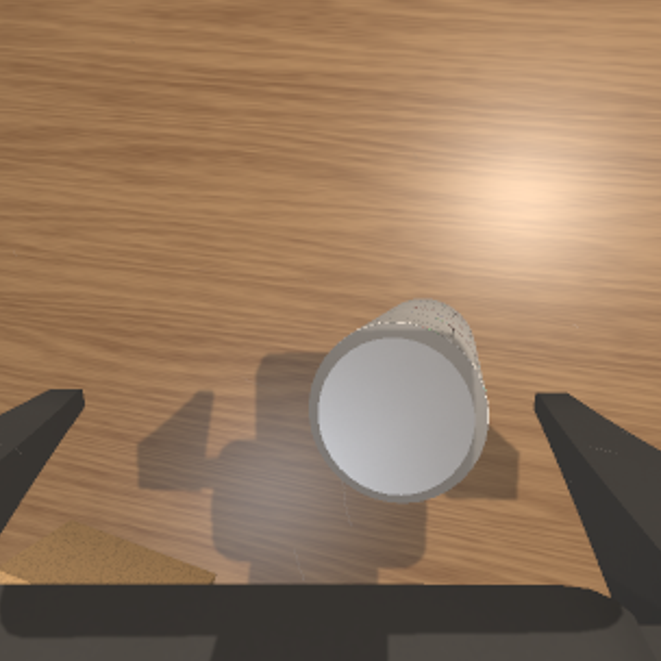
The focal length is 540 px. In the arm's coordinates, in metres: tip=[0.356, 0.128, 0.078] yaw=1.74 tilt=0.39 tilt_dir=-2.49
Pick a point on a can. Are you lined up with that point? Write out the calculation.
Can: pixel (403, 403)
Where the gripper would land: (343, 369)
Offset right in the image ≈ 0.017 m
Offset up in the image ≈ -0.009 m
Image right, in the arm's axes = (cos(yaw), sin(yaw)) = (cos(1.74), sin(1.74)) = (-0.168, 0.986)
Image up, in the arm's axes = (-sin(yaw), cos(yaw)) = (-0.986, -0.168)
Move = offset right × image right + offset up × image up = 0.017 × (-0.168, 0.986) + (-0.009) × (-0.986, -0.168) = (0.006, 0.018) m
Target = tip + move = (0.356, 0.128) + (0.006, 0.018) = (0.362, 0.146) m
Distance to move = √(0.006² + 0.018²) = 0.019 m
Lined up (within 0.02 m)? 0.019 < 0.02, so yes
